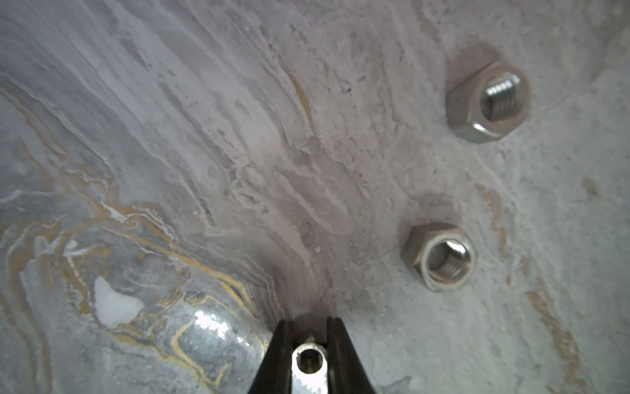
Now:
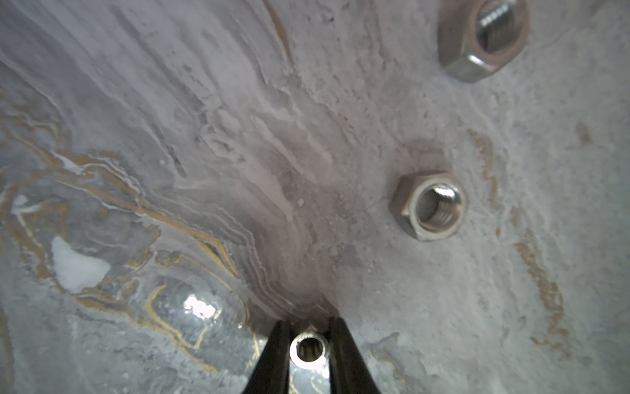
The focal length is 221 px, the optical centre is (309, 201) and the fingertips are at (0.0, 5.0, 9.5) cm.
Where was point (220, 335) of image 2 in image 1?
[238, 372]
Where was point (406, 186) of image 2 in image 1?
[417, 239]
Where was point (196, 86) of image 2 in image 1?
[228, 148]
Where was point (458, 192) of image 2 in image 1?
[467, 249]
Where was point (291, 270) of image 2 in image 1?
[307, 312]
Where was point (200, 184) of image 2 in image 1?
[228, 232]
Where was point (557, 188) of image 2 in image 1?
[567, 239]
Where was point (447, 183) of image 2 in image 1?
[457, 238]
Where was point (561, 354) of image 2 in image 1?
out of view
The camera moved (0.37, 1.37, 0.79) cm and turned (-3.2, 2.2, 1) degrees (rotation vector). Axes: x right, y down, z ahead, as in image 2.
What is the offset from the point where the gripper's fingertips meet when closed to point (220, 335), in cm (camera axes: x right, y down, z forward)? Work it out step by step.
Match in image 1: (238, 372)
Lens distortion: small, but non-square pixels can throw off triangulation
Depth by eye ≈ 9.4 cm
Right of the camera ≈ -3.8 cm
Down from the camera ≈ 5.3 cm
From the fingertips = (right, down, depth) - fingertips = (-3.8, 5.3, 9.4) - (0.0, 5.0, 9.5) = (-3.8, 0.3, -0.1) cm
Between the fingers? maybe
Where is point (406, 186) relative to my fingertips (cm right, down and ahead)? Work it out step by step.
Match in image 1: (417, 239)
Lens distortion: small, but non-square pixels can throw off triangulation
Depth by eye ≈ 8.4 cm
Right of the camera = (x - centre x) · depth / focal length = (406 - 309) · 8.4 / 221 = 3.7 cm
Down from the camera = (y - centre y) · depth / focal length = (186 - 201) · 8.4 / 221 = -0.6 cm
From the fingertips = (right, down, depth) - fingertips = (3.7, -0.6, 8.4) - (0.0, 5.0, 9.5) = (3.7, -5.6, -1.1) cm
Between the fingers? no
